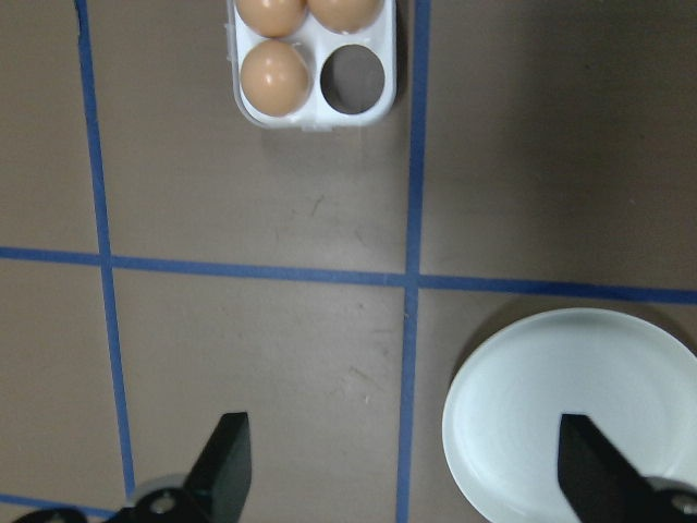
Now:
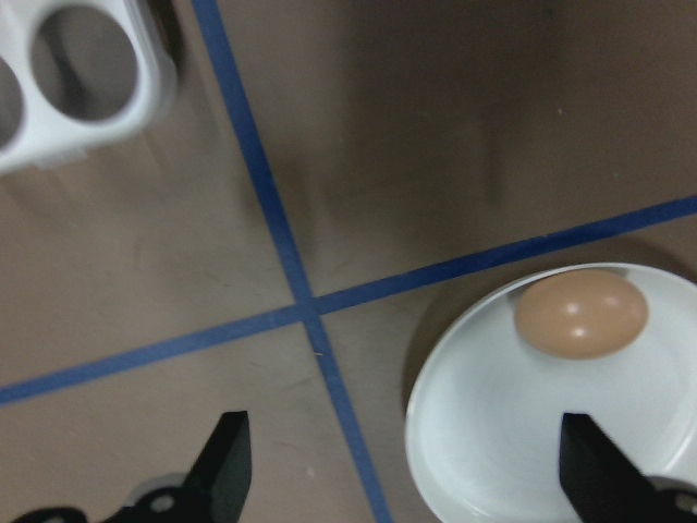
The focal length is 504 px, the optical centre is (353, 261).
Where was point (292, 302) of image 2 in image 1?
[403, 272]
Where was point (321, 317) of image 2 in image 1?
[419, 289]
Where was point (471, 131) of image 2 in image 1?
[566, 197]
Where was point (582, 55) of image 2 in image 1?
[660, 171]
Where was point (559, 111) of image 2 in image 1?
[632, 203]
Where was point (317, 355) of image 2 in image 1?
[405, 315]
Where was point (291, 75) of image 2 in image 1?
[460, 124]
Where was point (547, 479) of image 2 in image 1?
[538, 473]
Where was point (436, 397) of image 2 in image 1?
[477, 376]
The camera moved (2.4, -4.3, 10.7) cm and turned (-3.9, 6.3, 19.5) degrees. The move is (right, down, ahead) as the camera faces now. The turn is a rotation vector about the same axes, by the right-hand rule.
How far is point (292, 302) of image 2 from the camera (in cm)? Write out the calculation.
Same point in image 1: (403, 272)
Lens distortion: small
With the camera's turn undone = (403, 272) rotated by (3.9, -6.3, -19.5) degrees = (344, 230)
Disparity in y = 230 − 302 = -72 px
Pixels from centre = 230 − 261 = -31 px
Depth = (focal length × move down − pixels from centre × move ahead) ÷ disparity = (504 × (-4.3) − (-31) × 10.7) ÷ (-72) = (-2167.2 − (-331.7)) ÷ (-72) = -1835.5 ÷ (-72) = 25.5 cm
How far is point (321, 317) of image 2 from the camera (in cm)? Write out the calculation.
Same point in image 1: (419, 289)
Lens distortion: small
With the camera's turn undone = (419, 289) rotated by (3.9, -6.3, -19.5) degrees = (364, 241)
Disparity in y = 241 − 317 = -76 px
Pixels from centre = 241 − 261 = -20 px
Depth = (focal length × move down − pixels from centre × move ahead) ÷ disparity = (504 × (-4.3) − (-20) × 10.7) ÷ (-76) = (-2167.2 − (-214)) ÷ (-76) = -1953.2 ÷ (-76) = 25.7 cm
